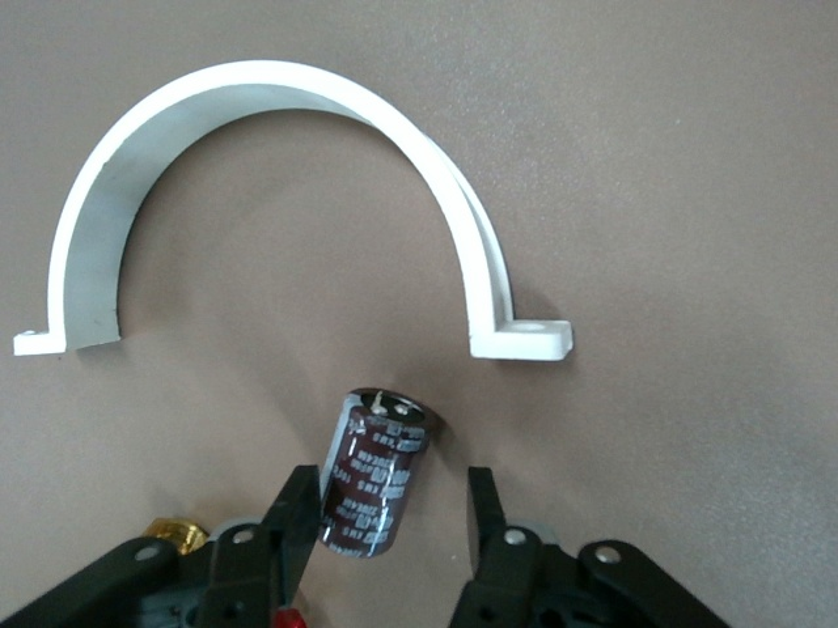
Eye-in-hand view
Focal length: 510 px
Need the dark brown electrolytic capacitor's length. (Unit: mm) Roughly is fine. 51
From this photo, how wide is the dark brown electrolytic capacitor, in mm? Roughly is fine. 27
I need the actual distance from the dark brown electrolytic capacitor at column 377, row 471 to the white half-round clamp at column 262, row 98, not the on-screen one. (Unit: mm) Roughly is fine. 124
